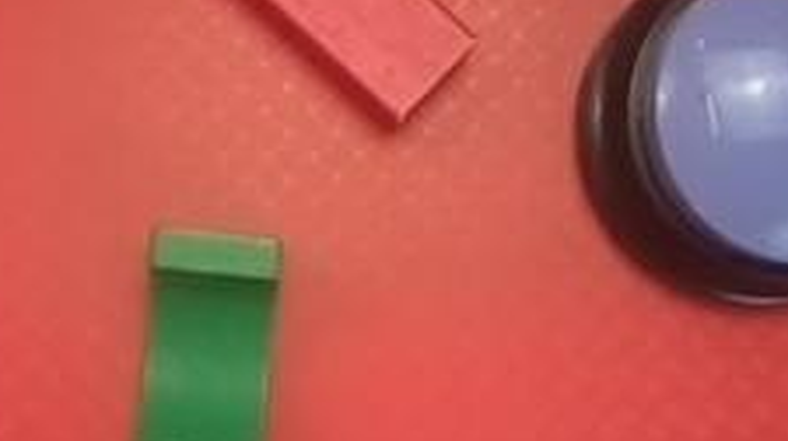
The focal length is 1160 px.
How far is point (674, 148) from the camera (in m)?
0.264
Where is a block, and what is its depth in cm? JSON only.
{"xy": [208, 369], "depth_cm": 27.4}
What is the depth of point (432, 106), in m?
0.294
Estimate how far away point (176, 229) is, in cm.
29.0
